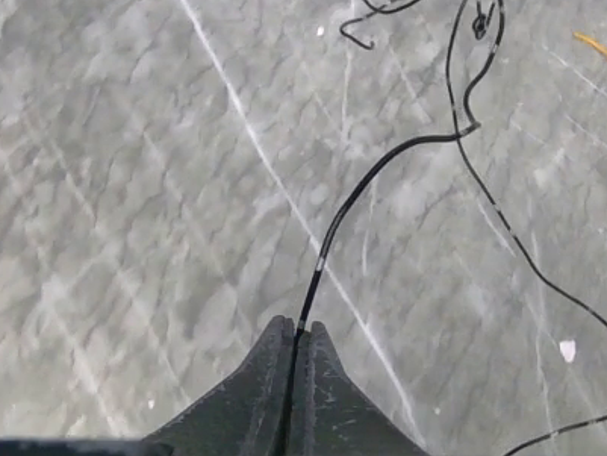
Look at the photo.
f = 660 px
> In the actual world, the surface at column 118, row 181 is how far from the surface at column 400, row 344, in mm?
135
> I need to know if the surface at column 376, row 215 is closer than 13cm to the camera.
no
